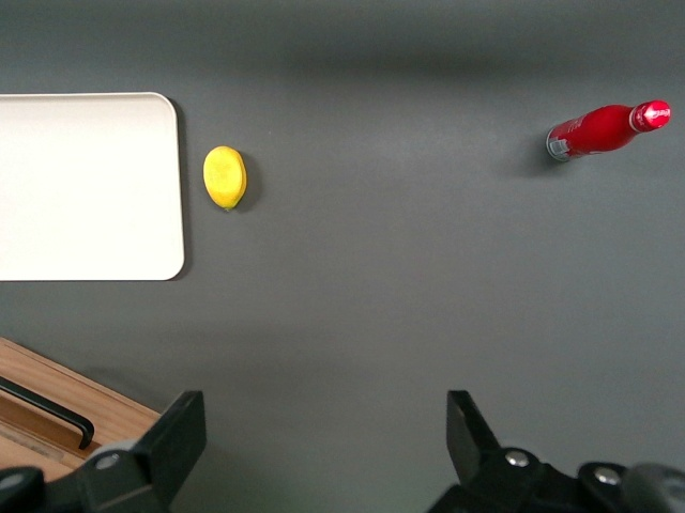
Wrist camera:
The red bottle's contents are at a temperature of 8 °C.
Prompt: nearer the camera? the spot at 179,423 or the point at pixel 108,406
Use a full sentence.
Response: Of the spot at 179,423 and the point at pixel 108,406, the lower depth value goes to the spot at 179,423.

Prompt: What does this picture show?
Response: A gray surface holds a white rectangular tray, a yellow lemon-like object, a red bottle and part of a wooden item with a handle, with black gripper parts at the bottom edge.

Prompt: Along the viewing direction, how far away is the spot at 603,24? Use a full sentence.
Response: The distance between the lens and the spot at 603,24 is 22.3 inches.

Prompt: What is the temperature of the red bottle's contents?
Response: 8 °C

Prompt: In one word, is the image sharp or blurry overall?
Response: Sharp

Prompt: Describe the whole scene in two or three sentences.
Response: A plain gray surface fills most of the view, with a white tray on the left, a yellow lemon-like object beside it and a red bottle lying at the upper right. At the lower left is part of a wooden object with a black handle. Two black gripper parts reach in from the bottom edge.

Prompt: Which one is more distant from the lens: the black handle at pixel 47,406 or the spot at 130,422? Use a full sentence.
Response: Depth comparison of the black handle at pixel 47,406 and the spot at 130,422: the farther is the spot at 130,422.

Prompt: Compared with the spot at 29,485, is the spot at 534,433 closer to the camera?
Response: Nope.

